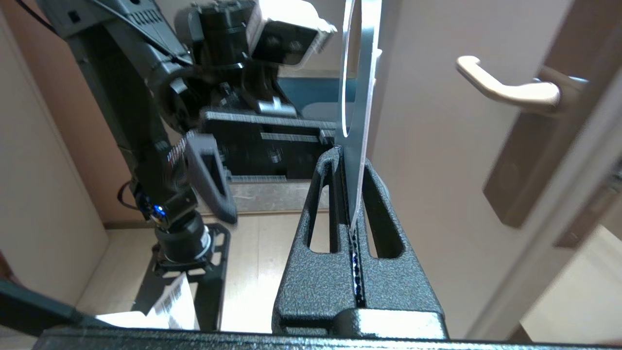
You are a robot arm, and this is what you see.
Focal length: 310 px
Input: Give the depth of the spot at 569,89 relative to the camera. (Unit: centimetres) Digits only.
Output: 27.7
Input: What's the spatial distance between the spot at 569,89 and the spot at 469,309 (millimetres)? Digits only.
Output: 327
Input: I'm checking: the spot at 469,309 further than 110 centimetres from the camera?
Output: No.
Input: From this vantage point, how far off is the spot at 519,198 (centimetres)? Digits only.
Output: 34.0
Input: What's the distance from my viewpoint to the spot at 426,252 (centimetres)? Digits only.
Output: 62.1
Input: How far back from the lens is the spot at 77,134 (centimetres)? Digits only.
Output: 113.8
